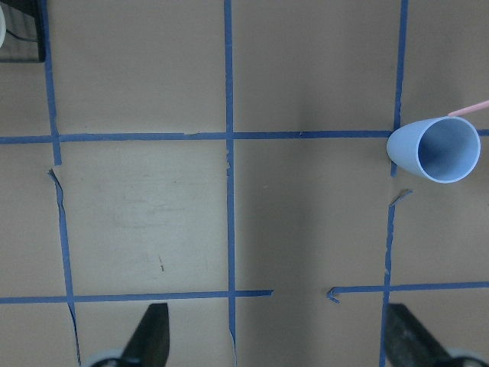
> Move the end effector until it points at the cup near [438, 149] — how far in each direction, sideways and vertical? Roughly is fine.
Right by 246 millimetres; up by 69 millimetres
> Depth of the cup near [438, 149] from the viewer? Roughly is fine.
480 millimetres
